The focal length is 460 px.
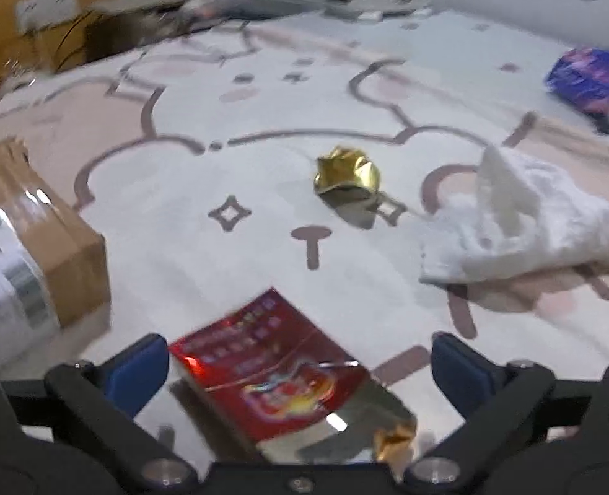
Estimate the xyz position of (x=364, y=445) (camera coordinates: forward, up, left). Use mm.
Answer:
(151, -70, -21)

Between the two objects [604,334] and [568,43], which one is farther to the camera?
[568,43]

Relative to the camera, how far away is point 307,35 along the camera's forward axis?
1.946 feet

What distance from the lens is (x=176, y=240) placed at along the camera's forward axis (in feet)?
0.891

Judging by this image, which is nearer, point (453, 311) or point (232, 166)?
point (453, 311)

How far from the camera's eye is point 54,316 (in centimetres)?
19.6

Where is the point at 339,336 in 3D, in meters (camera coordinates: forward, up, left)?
(0.215, -0.042, -0.017)

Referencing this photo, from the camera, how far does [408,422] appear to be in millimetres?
156

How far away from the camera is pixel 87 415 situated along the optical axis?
7.0cm

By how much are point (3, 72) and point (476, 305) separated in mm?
1219

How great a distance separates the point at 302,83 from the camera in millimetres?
477

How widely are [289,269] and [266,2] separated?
907 millimetres

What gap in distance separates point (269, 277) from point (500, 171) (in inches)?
5.67

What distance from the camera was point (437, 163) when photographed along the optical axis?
0.342 metres

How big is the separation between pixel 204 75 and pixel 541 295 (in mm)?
436

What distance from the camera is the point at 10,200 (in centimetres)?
18.8

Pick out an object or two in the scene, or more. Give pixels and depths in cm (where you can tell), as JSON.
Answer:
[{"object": "white tissue wad", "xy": [523, 222], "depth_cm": 22.4}, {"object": "crumpled gold wrapper", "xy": [348, 178], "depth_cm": 28.4}, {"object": "blue-purple packet", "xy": [596, 85], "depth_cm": 42.4}, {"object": "shiny red snack packet", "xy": [281, 372]}]

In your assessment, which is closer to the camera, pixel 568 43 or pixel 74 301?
pixel 74 301
